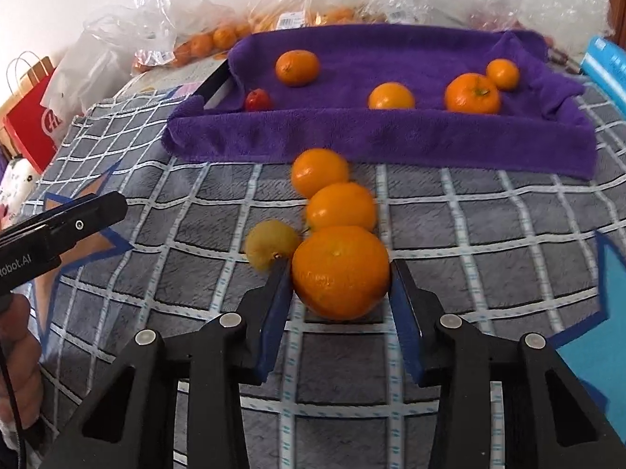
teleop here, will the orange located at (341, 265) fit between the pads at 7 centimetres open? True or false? true
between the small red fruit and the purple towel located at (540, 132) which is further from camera the small red fruit
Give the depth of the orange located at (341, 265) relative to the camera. around 10.2 centimetres
